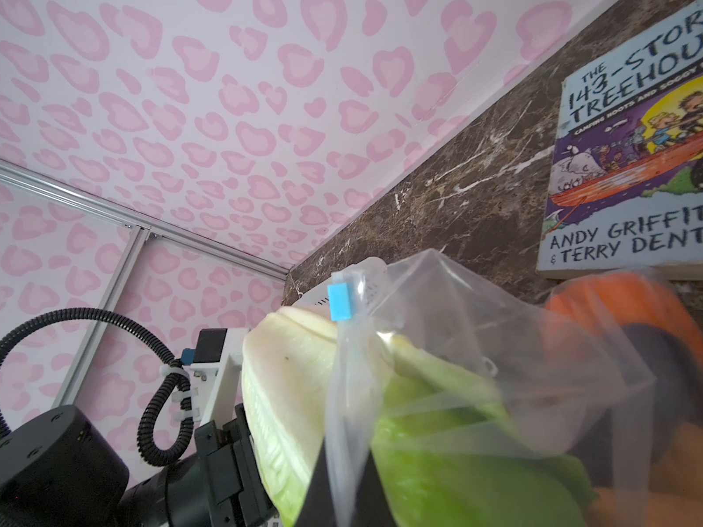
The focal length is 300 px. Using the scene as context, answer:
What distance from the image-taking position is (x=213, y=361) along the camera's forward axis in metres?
0.240

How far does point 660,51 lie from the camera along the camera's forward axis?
0.796 ft

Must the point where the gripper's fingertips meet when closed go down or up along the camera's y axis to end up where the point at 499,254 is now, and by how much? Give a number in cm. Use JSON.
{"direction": "up", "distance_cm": 6.0}

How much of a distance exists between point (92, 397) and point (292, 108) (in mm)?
683

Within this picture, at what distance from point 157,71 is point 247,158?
181 mm

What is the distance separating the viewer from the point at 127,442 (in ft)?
2.009

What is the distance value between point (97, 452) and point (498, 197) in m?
0.417

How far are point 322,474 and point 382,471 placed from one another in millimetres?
27

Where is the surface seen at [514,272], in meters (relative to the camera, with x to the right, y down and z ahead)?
(0.168, 0.008, 0.310)

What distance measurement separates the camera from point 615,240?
8.98 inches

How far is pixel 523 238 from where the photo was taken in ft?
1.034

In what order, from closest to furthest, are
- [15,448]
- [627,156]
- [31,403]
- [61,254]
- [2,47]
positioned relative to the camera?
[15,448] → [627,156] → [2,47] → [31,403] → [61,254]

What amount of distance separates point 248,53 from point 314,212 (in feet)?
1.079

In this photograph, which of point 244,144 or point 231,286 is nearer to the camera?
point 244,144

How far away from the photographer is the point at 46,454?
15.3cm

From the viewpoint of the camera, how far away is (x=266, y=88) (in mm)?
459

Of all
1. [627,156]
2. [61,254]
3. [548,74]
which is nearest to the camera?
[627,156]

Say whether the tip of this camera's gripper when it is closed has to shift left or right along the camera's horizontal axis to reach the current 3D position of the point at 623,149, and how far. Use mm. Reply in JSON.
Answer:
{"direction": "right", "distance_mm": 220}

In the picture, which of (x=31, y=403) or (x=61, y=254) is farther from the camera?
(x=61, y=254)

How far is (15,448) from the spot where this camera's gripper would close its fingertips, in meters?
0.205

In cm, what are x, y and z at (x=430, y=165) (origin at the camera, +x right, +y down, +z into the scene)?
(12.7, -14.8, 48.2)

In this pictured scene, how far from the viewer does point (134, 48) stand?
426 mm

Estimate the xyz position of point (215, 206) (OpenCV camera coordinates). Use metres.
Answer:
(-0.330, -0.128, 0.704)

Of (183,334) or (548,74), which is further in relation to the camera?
(183,334)

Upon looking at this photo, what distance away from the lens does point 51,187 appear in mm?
655

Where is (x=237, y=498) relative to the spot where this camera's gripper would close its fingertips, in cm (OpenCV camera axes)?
(-6.6, 8.4, 8.4)

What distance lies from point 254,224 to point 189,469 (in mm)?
612
